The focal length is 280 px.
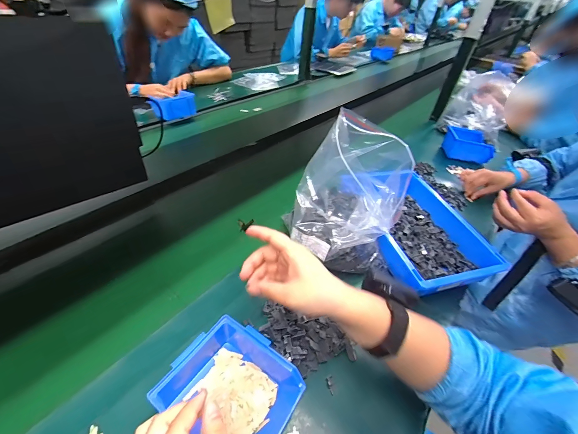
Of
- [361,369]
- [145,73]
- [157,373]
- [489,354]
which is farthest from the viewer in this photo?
[145,73]

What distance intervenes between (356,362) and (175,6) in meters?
1.288

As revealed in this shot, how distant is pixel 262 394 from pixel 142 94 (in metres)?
1.101

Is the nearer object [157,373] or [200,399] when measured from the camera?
[200,399]

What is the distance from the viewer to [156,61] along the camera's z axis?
4.026 ft

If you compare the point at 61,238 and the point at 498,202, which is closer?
the point at 498,202

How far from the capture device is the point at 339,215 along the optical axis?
1.662ft

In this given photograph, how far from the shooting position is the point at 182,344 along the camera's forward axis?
38.1cm

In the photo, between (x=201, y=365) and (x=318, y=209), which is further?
(x=318, y=209)

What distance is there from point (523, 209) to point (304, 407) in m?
0.516

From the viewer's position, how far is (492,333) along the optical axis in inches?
29.95

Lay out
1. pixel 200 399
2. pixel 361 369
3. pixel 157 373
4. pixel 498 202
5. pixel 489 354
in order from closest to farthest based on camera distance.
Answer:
pixel 200 399
pixel 489 354
pixel 157 373
pixel 361 369
pixel 498 202

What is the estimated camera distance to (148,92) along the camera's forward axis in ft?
3.456

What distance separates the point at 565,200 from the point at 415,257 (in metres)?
0.426

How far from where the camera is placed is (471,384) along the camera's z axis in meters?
0.296

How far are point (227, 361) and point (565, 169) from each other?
926mm

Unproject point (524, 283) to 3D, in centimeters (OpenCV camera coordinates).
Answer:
(57.7, 16.3, 67.9)

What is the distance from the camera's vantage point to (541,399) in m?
0.262

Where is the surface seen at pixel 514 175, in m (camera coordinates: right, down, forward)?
(0.590, -0.107, 0.726)

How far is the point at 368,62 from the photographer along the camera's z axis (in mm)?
2212

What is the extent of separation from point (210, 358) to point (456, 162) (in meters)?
1.011

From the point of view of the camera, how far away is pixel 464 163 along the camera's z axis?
0.974 m

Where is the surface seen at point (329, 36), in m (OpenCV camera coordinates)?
(0.296, -1.311, 2.026)
